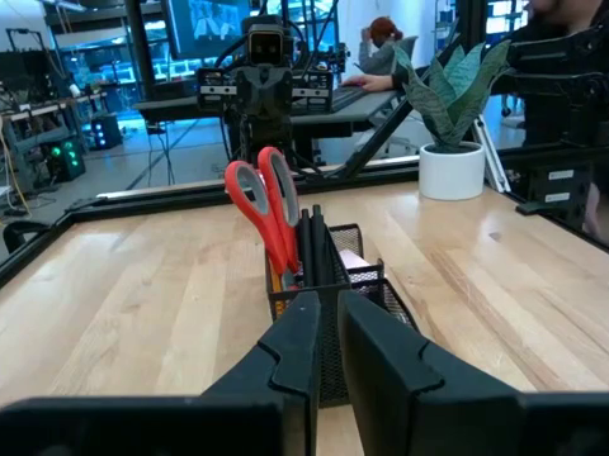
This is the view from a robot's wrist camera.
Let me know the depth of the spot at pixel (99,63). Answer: 432.5 cm.
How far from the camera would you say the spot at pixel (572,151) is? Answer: 74.1 cm.
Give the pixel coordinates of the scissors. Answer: (267,205)
